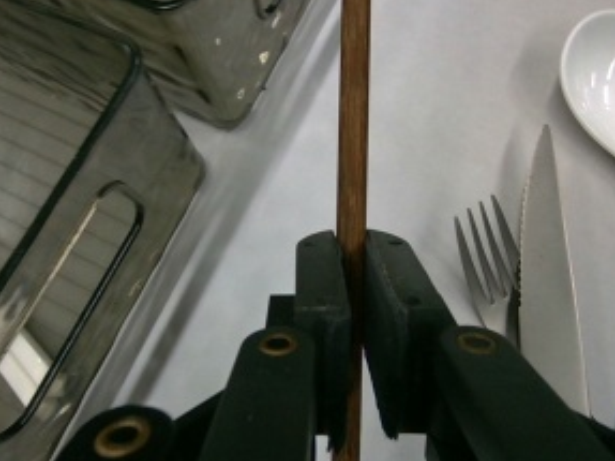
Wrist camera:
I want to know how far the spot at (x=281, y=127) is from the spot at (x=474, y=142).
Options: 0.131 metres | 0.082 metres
0.082 metres
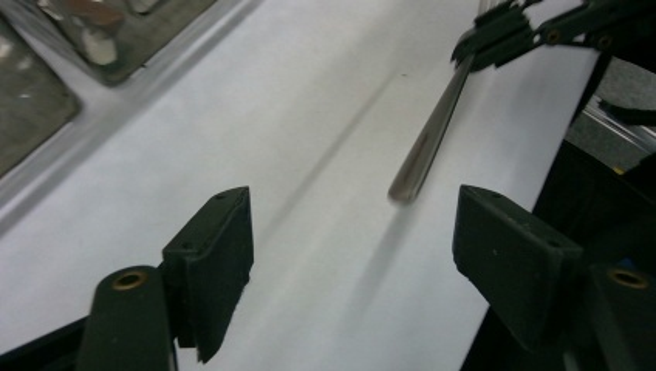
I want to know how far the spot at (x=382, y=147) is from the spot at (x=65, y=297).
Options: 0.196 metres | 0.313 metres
0.196 metres
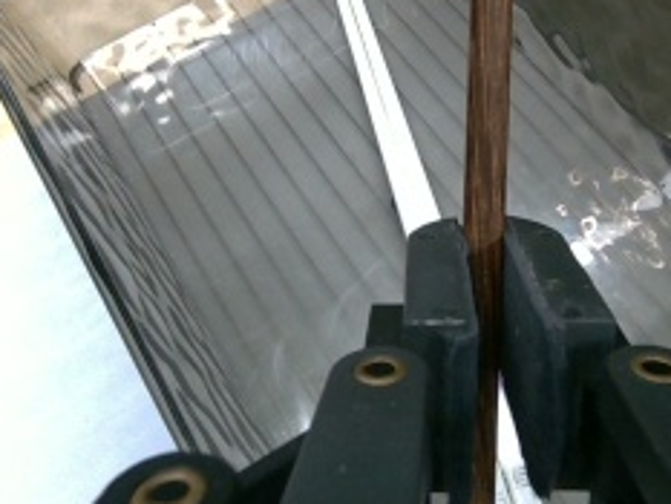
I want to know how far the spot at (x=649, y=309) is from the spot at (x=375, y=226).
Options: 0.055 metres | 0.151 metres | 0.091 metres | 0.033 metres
0.091 metres
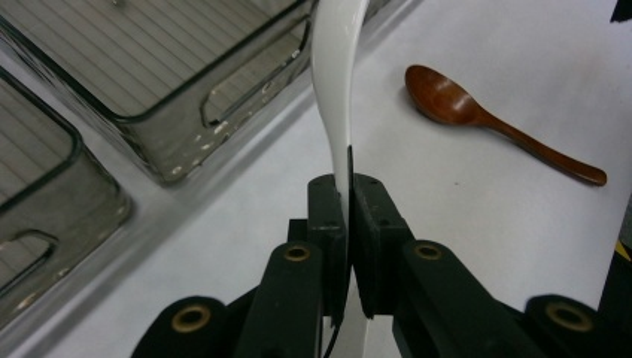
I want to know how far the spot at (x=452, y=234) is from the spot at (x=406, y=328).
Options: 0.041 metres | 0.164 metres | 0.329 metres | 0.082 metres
0.164 metres
